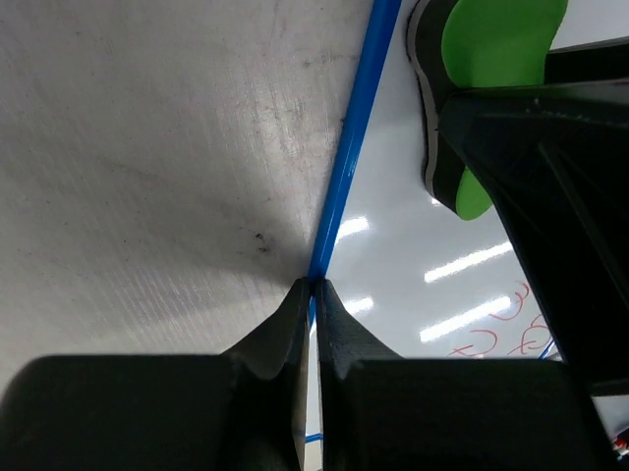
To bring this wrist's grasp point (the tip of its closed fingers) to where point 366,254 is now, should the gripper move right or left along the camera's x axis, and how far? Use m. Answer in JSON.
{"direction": "right", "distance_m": 0.025}

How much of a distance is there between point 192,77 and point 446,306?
162 millimetres

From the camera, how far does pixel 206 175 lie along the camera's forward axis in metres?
0.115

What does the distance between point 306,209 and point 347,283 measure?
0.044 meters

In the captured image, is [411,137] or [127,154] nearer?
[127,154]

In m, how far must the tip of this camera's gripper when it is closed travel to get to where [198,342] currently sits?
0.048

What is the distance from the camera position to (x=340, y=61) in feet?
0.354

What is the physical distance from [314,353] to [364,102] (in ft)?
0.249

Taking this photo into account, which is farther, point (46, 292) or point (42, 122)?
point (46, 292)

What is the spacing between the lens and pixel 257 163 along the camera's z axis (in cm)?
11.8

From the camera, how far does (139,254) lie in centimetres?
12.3

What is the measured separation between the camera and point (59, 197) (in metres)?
0.104

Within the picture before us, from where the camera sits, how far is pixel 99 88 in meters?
0.093

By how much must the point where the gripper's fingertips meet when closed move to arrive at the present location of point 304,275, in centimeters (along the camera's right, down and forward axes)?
(0.0, -0.5, 0.5)

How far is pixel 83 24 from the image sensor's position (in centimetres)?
8.4

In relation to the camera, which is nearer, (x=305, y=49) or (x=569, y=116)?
(x=569, y=116)

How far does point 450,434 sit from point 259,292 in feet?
0.410

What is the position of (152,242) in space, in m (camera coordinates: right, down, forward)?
(-0.049, -0.001, 0.123)

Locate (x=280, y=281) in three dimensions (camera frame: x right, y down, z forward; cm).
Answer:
(-1.1, 1.4, 15.2)

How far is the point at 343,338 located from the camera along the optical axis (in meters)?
0.089

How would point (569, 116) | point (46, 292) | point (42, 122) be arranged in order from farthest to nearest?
point (46, 292)
point (42, 122)
point (569, 116)

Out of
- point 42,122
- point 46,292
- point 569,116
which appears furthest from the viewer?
point 46,292

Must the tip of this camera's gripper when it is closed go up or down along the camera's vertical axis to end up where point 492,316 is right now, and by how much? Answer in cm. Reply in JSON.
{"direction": "down", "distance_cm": 2.4}

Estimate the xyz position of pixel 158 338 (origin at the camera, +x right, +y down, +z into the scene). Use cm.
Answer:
(-5.6, 3.5, 14.7)

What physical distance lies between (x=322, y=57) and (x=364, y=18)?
15 millimetres

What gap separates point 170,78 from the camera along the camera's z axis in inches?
3.80

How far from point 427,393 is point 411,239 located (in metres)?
0.134
